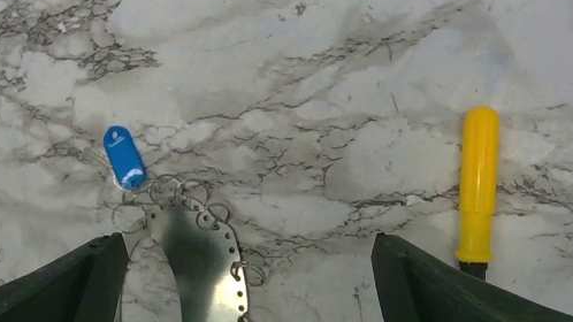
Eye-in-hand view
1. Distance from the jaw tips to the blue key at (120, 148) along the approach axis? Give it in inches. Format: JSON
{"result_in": 6}
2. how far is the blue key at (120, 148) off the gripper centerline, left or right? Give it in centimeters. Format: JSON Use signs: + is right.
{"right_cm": -10}
